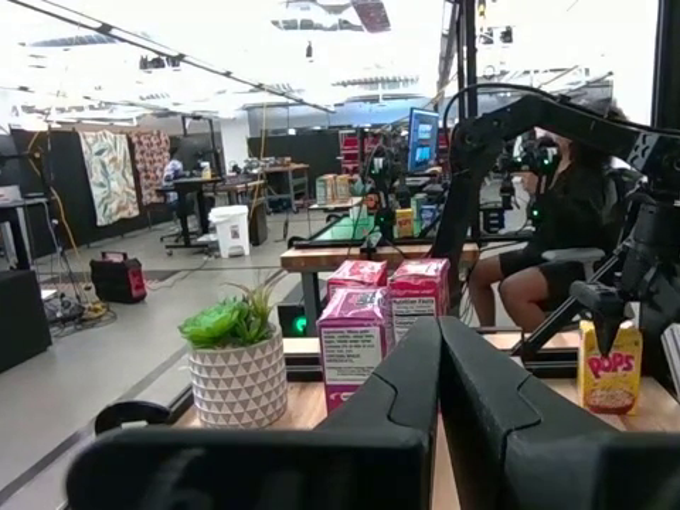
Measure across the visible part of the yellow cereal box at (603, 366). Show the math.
Physical span ≈ 7.7 cm
Endpoints: (578, 366), (639, 368)
Span in pixels = √((639 − 578)² + (368 − 366)²) = 61 px
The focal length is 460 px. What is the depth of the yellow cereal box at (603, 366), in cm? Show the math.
Distance = focal length × physical span / span in pixels = 460 × 7.7 / 61 = 58.1 cm
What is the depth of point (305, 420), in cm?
66.3
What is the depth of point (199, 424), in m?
0.658
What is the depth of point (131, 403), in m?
0.642
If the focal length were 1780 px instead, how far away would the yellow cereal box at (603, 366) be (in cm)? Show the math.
Distance = focal length × physical span / span in pixels = 1780 × 7.7 / 61 = 224.7 cm
